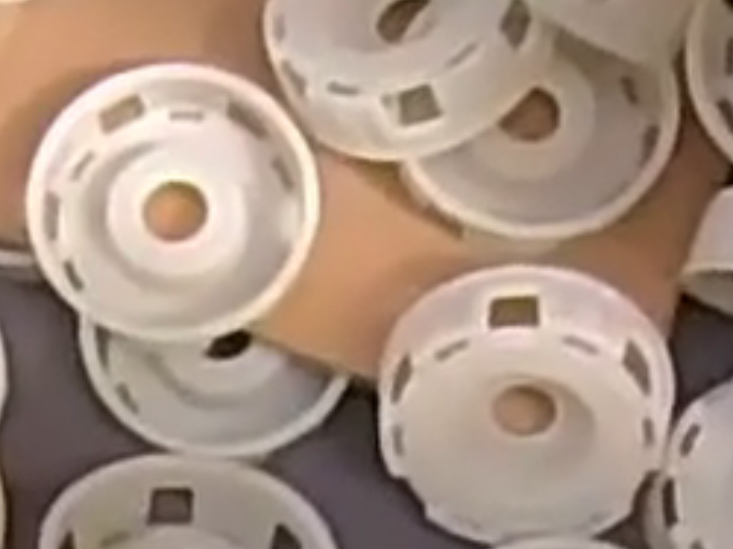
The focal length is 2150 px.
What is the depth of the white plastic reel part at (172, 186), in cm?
48.1
